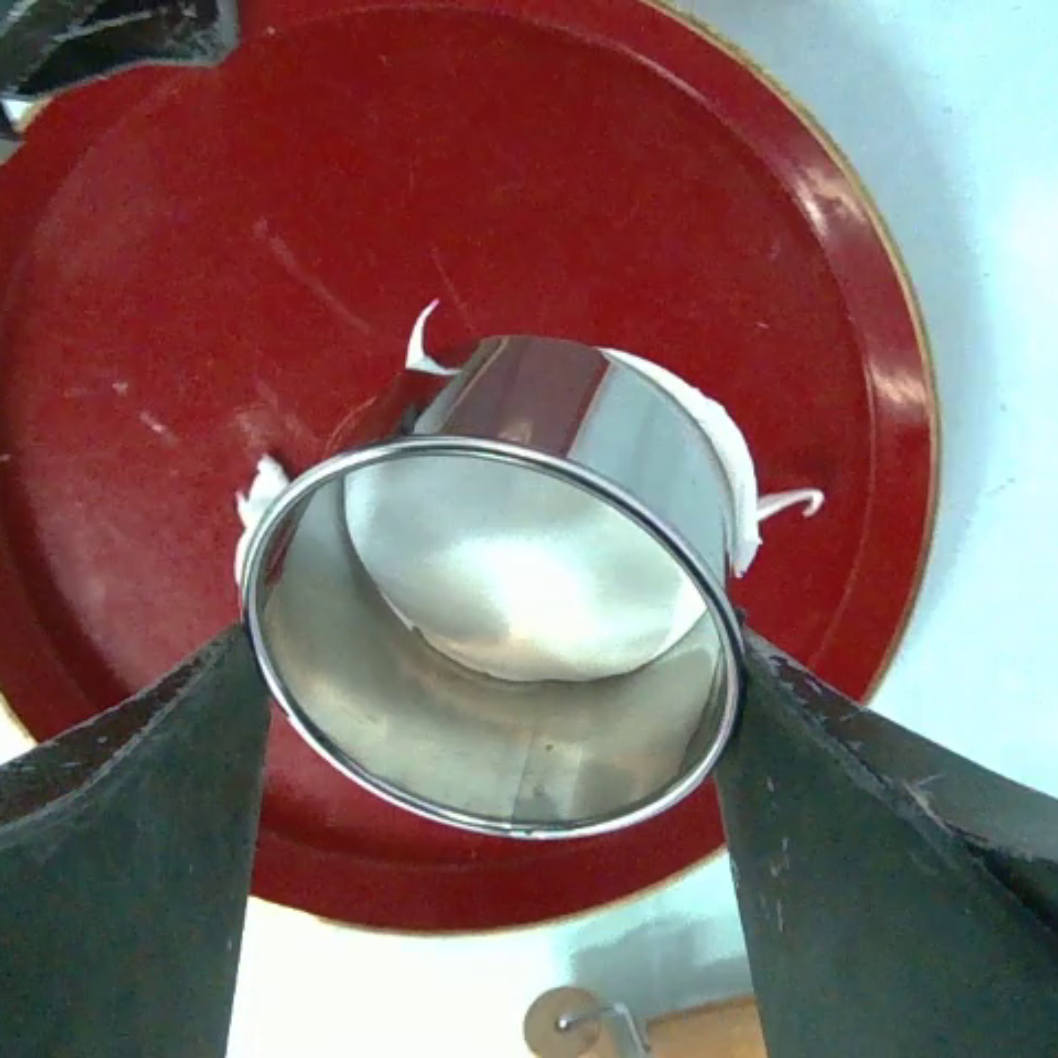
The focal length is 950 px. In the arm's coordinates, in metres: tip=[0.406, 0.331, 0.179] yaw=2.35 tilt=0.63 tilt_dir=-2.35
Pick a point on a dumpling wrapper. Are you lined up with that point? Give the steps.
Dumpling wrapper: at (514, 598)
Spot straight below the gripper: (494, 627)
Error right in the picture ≈ 0.004 m
Error up in the picture ≈ 0.006 m
Picture right, in the arm's axes = (cos(yaw), sin(yaw)) = (cos(2.35), sin(2.35)) = (-0.703, 0.711)
Picture up, in the arm's axes = (-sin(yaw), cos(yaw)) = (-0.711, -0.703)
Move = error right * picture right + error up * picture up = 0.004 * (-0.703, 0.711) + 0.006 * (-0.711, -0.703) = (-0.007, -0.001) m
New position = tip + move = (0.406, 0.331) + (-0.007, -0.001) = (0.399, 0.330) m
Distance to move = sqrt((-0.007)^2 + (-0.001)^2) = 0.007 m
Lined up (within 0.02 m)? 0.007 < 0.02, so yes
